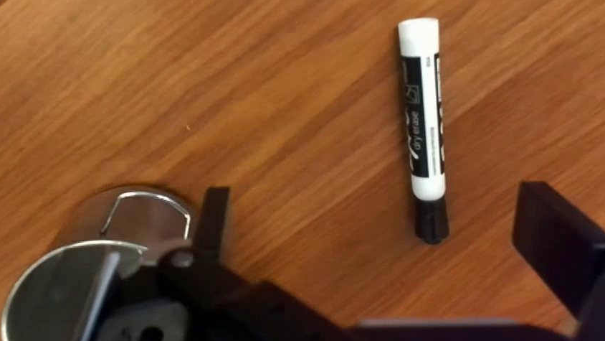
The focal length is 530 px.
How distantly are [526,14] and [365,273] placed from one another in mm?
166

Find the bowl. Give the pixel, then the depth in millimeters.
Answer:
(89,220), 249 millimeters

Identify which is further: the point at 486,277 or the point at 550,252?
the point at 486,277

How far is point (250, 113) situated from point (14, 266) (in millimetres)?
163

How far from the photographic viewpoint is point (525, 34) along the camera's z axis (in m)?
0.269

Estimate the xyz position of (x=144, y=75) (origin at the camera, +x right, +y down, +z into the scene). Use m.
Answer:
(-0.081, -0.048, 0.264)

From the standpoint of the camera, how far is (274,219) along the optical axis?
0.979ft

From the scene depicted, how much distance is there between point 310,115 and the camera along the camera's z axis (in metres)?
0.277

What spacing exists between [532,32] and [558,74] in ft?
0.090

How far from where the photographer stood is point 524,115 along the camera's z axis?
285 millimetres

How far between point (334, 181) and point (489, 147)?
0.284 feet

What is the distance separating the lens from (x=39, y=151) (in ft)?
0.903

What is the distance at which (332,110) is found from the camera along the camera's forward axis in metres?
0.277

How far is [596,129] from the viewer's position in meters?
0.291

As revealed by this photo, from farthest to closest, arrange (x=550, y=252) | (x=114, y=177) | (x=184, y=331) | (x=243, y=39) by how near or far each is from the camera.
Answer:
(x=114, y=177) → (x=243, y=39) → (x=550, y=252) → (x=184, y=331)

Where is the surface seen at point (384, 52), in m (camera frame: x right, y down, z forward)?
(0.042, -0.061, 0.268)

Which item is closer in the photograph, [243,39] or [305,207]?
[243,39]

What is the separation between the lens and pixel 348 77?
271mm
